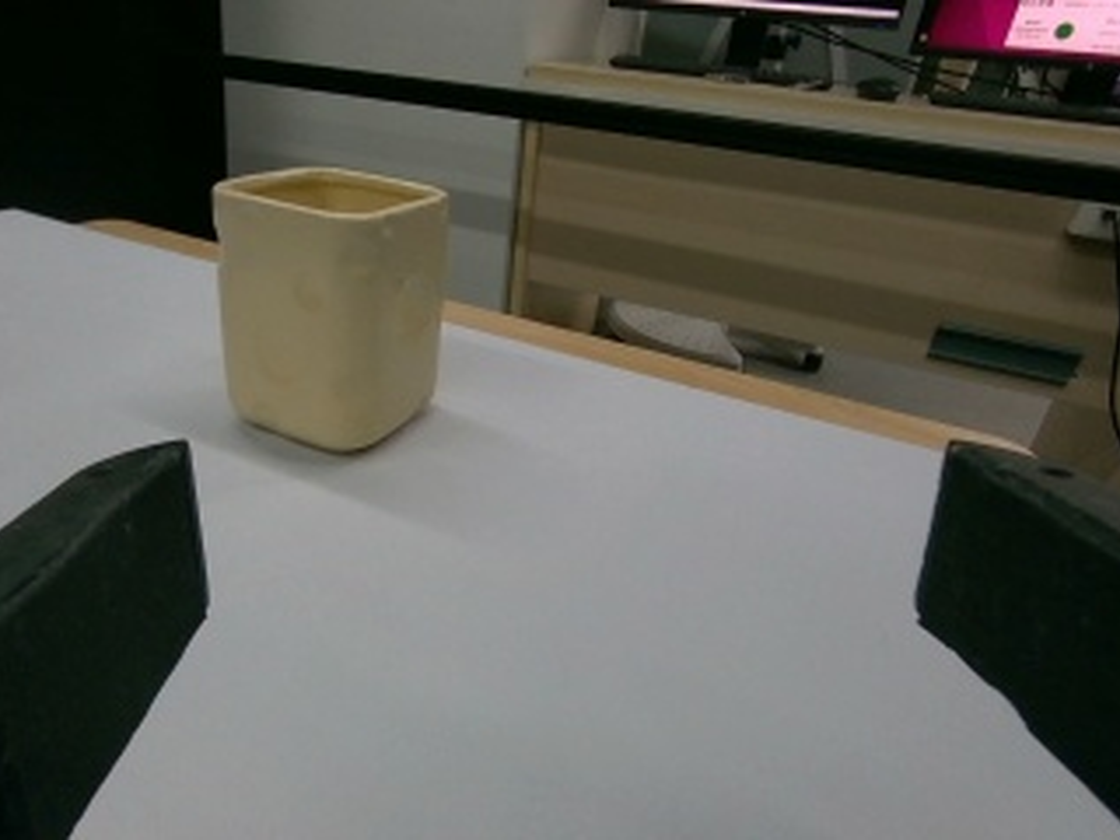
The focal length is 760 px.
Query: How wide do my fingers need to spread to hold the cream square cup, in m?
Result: A grasp on the cream square cup requires a jaw opening of about 0.095 meters.
